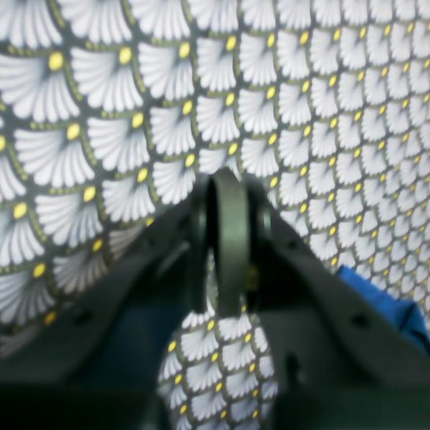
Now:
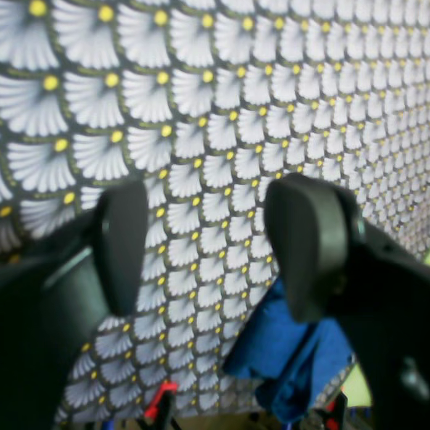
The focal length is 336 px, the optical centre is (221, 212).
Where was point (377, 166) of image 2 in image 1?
[416, 188]
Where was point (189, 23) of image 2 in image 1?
[97, 60]
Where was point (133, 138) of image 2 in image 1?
[45, 209]
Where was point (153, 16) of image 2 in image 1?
[42, 59]
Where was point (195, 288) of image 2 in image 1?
[181, 372]
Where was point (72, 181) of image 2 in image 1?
out of view
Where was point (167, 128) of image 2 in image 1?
[93, 190]
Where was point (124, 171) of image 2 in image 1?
[41, 251]
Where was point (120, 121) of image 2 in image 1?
[22, 191]
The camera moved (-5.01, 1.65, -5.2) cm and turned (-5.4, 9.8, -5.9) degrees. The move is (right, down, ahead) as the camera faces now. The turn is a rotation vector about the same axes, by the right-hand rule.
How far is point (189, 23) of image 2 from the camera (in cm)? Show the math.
Same point in image 1: (97, 60)
Lens distortion: small
Corrected for the turn = (97, 60) rotated by (5.4, -9.8, 5.9) degrees = (39, -12)
Shift in x = 39 - 189 = -150 px
Pixels from centre = 39 - 221 = -182 px
Depth = (focal length * move right - pixels from centre * move ahead) / shift = (336 * (-5.01) - (-182) * (-5.2)) / (-150) = (-1683.36 - 946.4) / (-150) = -2629.76 / (-150) = 17.5 cm
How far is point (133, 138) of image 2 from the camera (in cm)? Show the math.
Same point in image 1: (45, 209)
Lens distortion: small
Corrected for the turn = (45, 209) rotated by (5.4, -9.8, 5.9) degrees = (-35, 151)
Shift in x = -35 - 133 = -168 px
Pixels from centre = -35 - 221 = -256 px
Depth = (focal length * move right - pixels from centre * move ahead) / shift = (336 * (-5.01) - (-256) * (-5.2)) / (-168) = (-1683.36 - 1331.2) / (-168) = -3014.56 / (-168) = 17.9 cm
